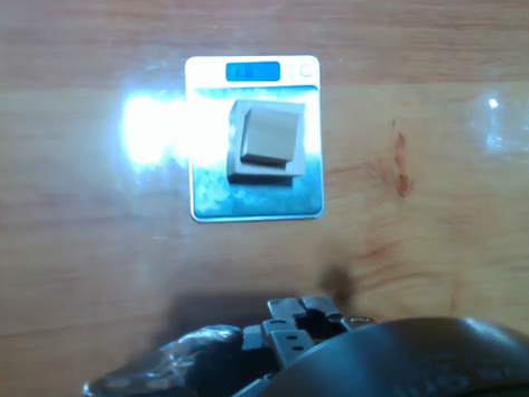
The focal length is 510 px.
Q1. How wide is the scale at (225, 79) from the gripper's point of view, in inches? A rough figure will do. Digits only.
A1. 4

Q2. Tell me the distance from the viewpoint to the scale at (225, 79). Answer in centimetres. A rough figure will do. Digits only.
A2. 40

